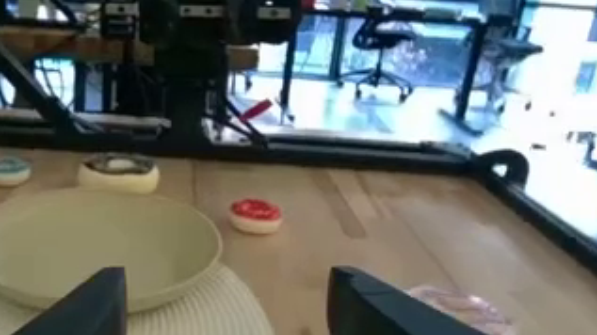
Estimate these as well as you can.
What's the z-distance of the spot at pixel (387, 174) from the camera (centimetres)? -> ~79.1 cm
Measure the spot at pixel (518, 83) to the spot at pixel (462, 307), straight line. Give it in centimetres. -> ~423.7 cm
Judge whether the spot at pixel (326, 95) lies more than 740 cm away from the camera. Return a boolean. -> false
